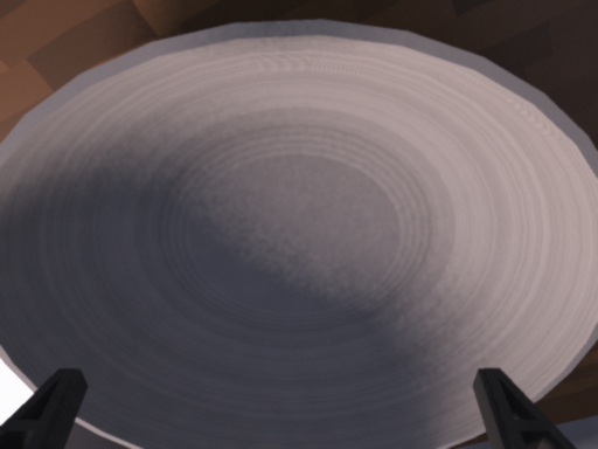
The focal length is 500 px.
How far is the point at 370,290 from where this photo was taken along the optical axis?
0.209m

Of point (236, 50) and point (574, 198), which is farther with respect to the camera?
point (574, 198)

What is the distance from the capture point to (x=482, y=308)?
0.194m

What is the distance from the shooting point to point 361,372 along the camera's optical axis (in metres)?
0.224

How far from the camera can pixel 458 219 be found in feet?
0.585

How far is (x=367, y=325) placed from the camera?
21.9cm

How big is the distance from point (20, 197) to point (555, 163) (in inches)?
5.70

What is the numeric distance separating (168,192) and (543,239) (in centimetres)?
12.7

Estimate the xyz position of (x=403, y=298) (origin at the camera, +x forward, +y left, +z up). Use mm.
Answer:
(210, -44, -31)

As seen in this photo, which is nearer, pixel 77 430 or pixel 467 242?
pixel 467 242

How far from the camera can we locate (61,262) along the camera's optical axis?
0.168 meters

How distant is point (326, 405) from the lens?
0.226 meters

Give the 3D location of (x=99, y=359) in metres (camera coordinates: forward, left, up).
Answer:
(0.194, 0.078, -0.053)

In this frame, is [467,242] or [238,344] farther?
[238,344]

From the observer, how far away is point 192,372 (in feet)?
0.712

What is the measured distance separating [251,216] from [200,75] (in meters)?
0.066

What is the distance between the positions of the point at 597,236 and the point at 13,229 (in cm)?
16.7
